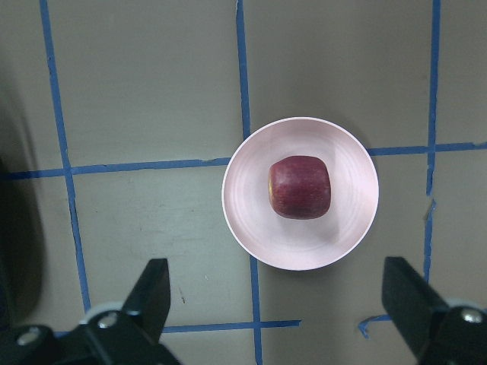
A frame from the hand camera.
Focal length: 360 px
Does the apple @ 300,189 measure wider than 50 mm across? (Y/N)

Y

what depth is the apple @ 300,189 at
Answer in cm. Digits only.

39.0

